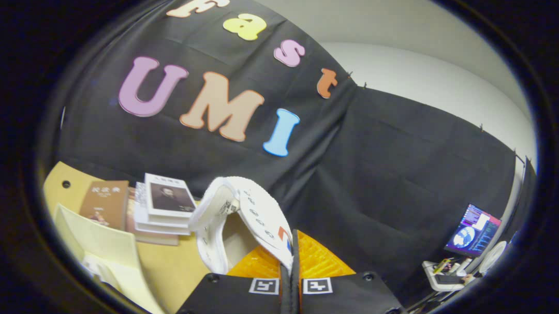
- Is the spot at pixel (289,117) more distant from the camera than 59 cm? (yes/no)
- Yes.
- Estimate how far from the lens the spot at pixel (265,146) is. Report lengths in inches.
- About 40.1 in from the camera.
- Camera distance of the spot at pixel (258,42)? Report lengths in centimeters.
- Close to 76.1 cm.
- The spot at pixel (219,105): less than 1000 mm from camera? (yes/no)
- Yes.
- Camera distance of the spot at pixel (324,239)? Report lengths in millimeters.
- 1079 mm.
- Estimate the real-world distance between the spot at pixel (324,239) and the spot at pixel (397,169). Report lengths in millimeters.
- Straight line: 779 mm.
